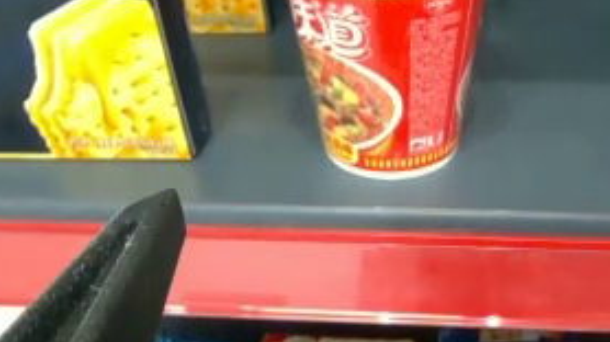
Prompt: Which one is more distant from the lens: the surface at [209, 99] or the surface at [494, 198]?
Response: The more distant is the surface at [209, 99].

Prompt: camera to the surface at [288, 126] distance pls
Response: Roughly 36.3 centimeters from the viewpoint.

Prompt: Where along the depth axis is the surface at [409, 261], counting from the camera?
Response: About 29.4 centimeters from the camera.

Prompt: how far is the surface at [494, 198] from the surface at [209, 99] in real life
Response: I get 16.7 centimeters.

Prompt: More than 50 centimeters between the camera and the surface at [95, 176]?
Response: No.

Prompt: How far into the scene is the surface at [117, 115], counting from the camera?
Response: 34.2 centimeters, roughly.

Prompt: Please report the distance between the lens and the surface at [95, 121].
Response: 34.6 centimeters.

